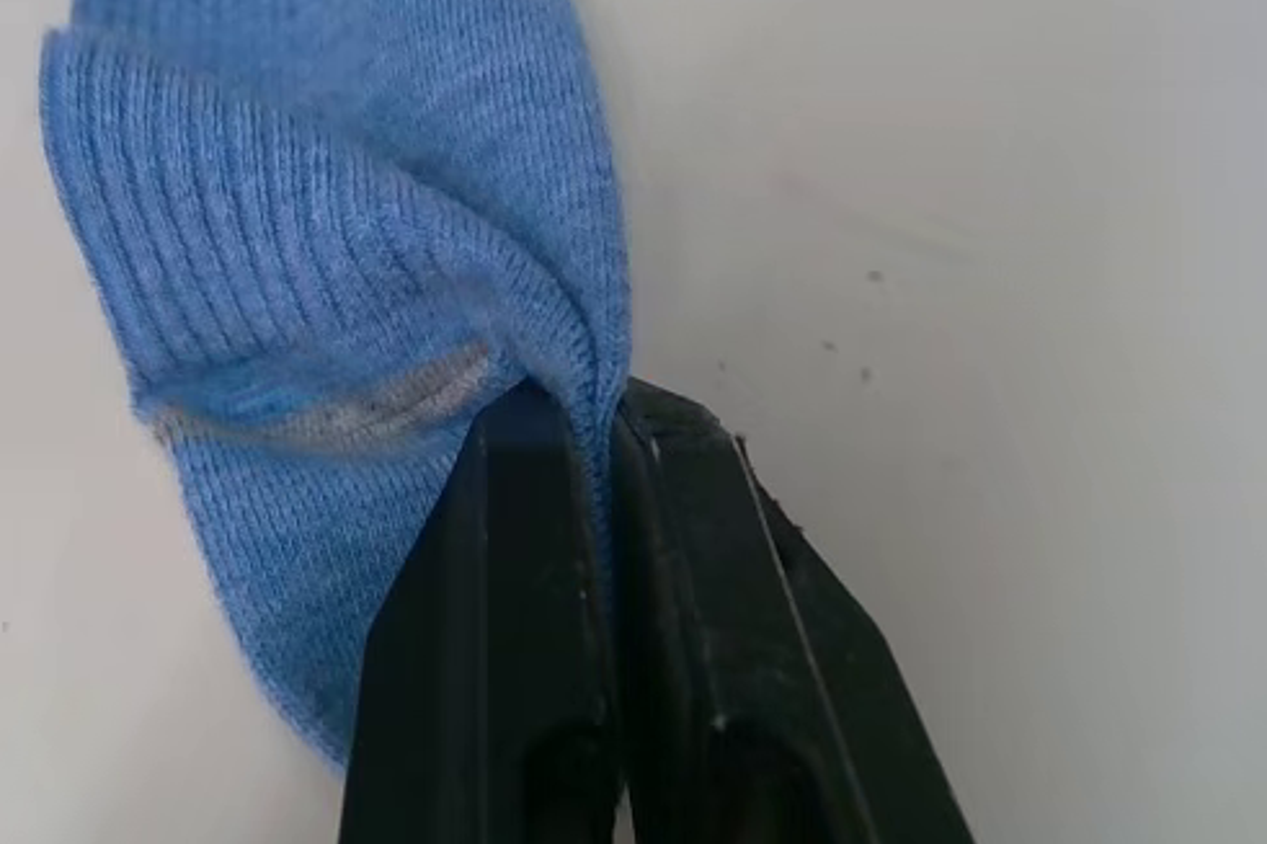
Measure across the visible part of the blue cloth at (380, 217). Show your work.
Actual span ≈ 5.7 cm
Endpoints: (77, 234), (618, 204)
Apparent span = √((618 − 77)² + (234 − 204)²) = 542 px
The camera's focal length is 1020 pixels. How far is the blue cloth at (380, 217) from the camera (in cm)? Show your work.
Distance = focal length × actual span / apparent span = 1020 × 5.7 / 542 = 10.7 cm
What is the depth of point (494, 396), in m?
0.094
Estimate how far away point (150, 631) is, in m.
0.106
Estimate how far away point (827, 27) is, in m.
0.127
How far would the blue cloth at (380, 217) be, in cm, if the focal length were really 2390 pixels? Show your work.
Distance = focal length × actual span / apparent span = 2390 × 5.7 / 542 = 25.1 cm
